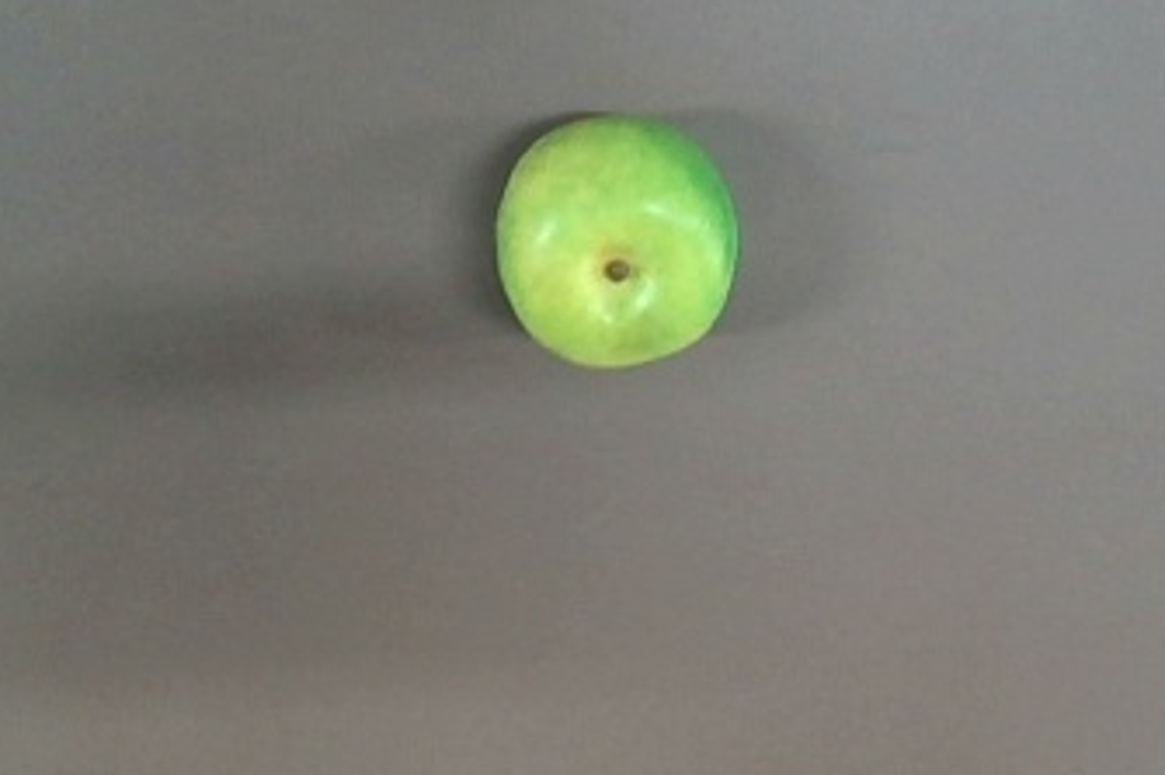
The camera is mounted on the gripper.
How wide is the round green apple where the fingers would close on it in centimeters? Tell me briefly.
Answer:
Best guess: 7.6 cm.
Where along the depth axis is the round green apple, counting from the camera in centimeters? Tell me briefly.
Answer:
41.9 cm.
